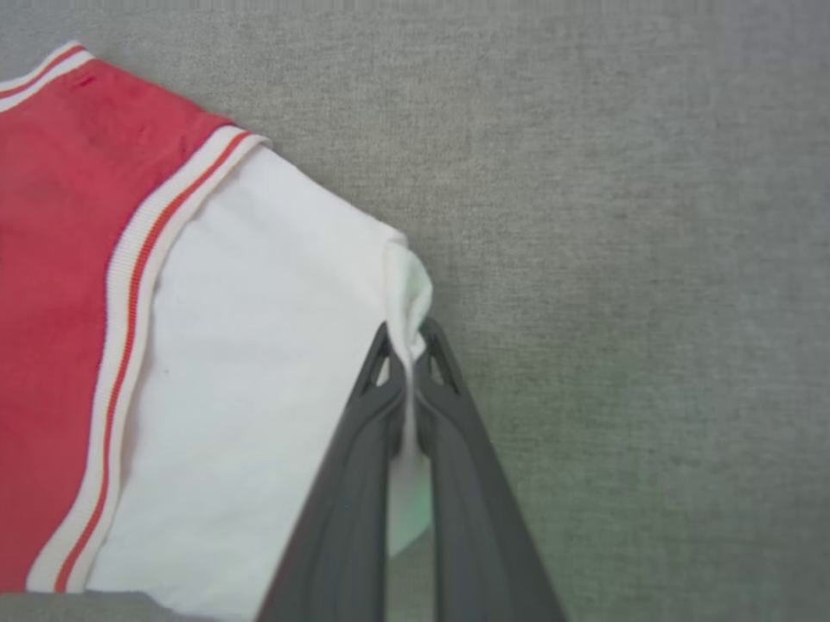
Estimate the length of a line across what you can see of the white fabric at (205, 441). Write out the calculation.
Physical size ≈ 14.1 cm
Edge pixels: (112, 590), (354, 208)
Apparent size = √((354 - 112)² + (590 - 208)²) = 452 px
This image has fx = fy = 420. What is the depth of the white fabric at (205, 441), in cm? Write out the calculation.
Distance from the camera = focal length × physical size / apparent size = 420 × 14.1 / 452 = 13.1 cm
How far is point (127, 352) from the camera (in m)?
0.135
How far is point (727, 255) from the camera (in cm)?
12.0
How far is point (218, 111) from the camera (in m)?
0.157
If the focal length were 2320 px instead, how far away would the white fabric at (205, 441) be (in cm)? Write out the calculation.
Distance from the camera = focal length × physical size / apparent size = 2320 × 14.1 / 452 = 72.4 cm
